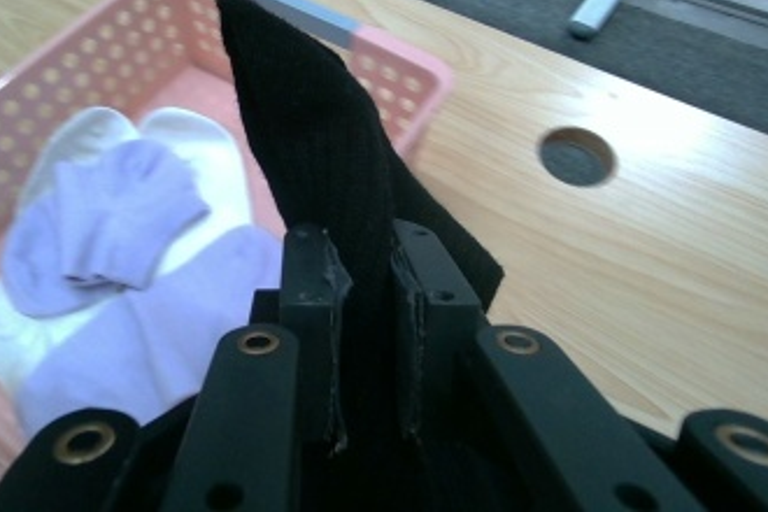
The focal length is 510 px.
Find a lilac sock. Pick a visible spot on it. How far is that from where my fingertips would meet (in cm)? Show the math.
Where the fingertips would meet: at (351, 261), depth ≈ 11.2 cm
Lilac sock: at (91, 238), depth ≈ 29.3 cm
Ahead = object depth − fingertip depth = 29.3 − 11.2 = 18.1 cm
Right of the fingertips ≈ -13.6 cm
Down from the fingertips ≈ -0.3 cm
Distance = √(ahead² + right² + down²) = √(18.1² + (-13.6)² + (-0.3)²) = 22.6 cm
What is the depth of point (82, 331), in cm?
27.9
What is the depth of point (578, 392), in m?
0.058
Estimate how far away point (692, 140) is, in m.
0.334
